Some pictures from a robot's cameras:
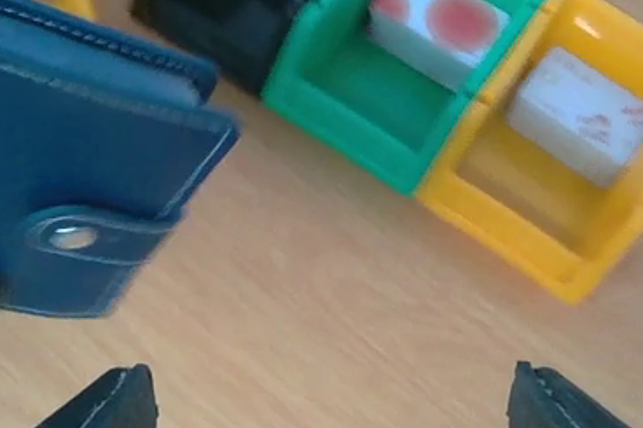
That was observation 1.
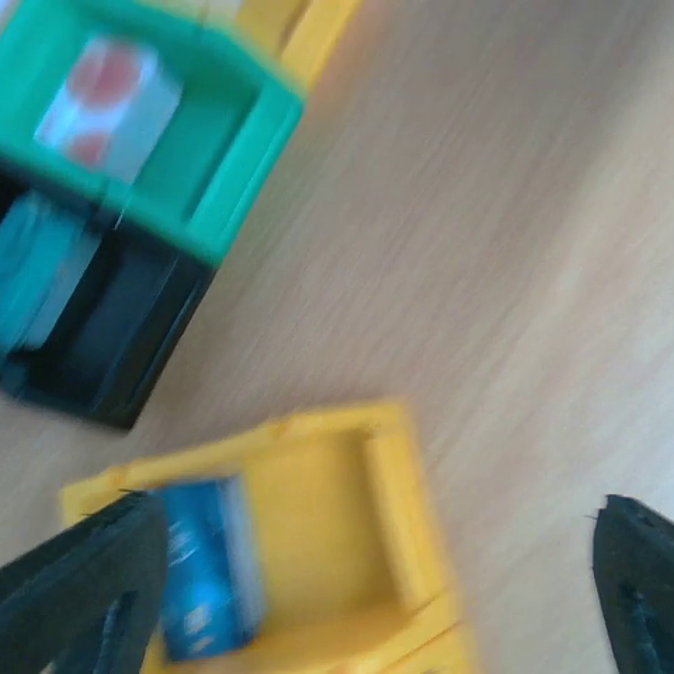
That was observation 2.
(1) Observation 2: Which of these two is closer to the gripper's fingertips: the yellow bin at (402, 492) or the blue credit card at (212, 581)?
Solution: the yellow bin
